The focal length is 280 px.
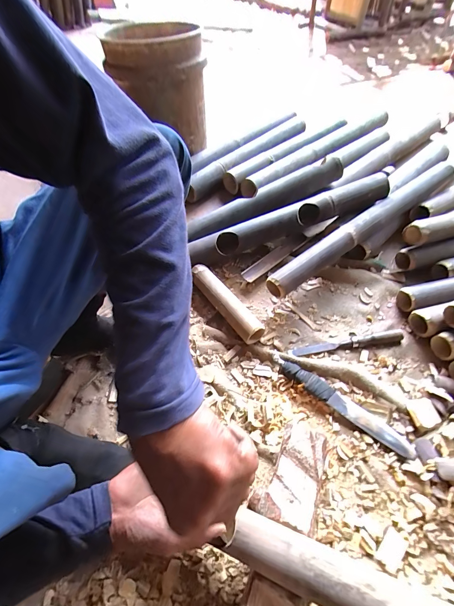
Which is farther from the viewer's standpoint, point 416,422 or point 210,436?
point 416,422

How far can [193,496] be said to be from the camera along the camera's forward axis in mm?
218

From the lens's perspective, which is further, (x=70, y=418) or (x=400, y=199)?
(x=400, y=199)

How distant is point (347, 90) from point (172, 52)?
5.810 ft

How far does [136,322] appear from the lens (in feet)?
0.75

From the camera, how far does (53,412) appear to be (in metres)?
0.51

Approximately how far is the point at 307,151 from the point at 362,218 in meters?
0.40

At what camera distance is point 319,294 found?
0.69 meters

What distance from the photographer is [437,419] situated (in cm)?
50.1

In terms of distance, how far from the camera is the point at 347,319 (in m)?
0.64

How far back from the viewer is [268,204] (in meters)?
0.75

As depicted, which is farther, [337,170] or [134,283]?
[337,170]

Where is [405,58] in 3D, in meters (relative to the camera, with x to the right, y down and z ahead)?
(1.134, -1.549, 1.779)

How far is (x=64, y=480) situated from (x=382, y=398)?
519 mm

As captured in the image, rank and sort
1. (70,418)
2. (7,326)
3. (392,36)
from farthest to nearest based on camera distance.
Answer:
(392,36) → (70,418) → (7,326)

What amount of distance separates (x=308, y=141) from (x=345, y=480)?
101.5 cm

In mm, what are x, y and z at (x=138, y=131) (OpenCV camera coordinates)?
(-71, -138, 226)

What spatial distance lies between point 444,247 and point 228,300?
1.799 feet

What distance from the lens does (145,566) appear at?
1.344 feet

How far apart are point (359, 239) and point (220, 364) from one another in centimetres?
45.8

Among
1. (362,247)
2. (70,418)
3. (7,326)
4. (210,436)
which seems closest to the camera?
(210,436)

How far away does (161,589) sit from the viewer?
0.39 metres

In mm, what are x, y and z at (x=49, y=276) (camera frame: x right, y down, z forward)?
(-253, -38, 399)
